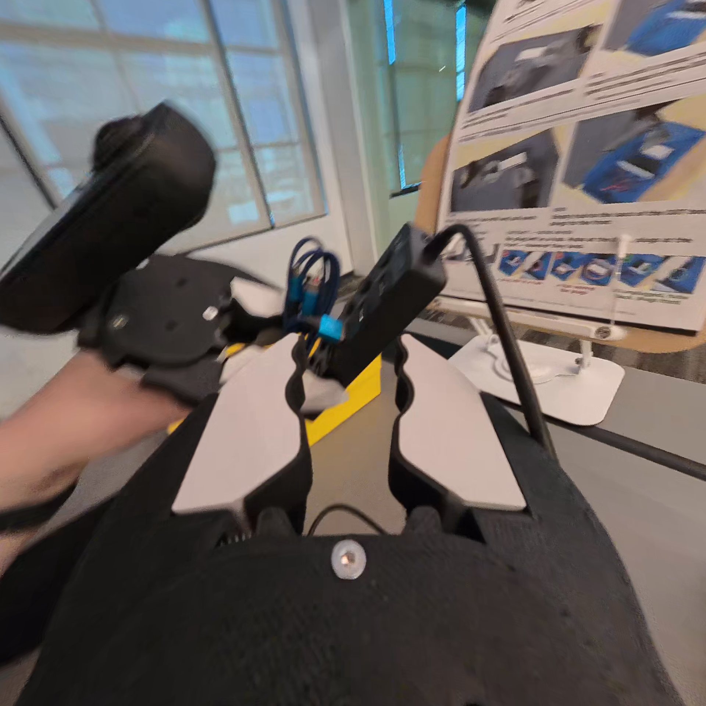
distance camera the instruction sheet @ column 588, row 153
Around 30 cm
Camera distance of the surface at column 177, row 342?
Around 15 cm
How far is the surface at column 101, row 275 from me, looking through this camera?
Around 11 cm
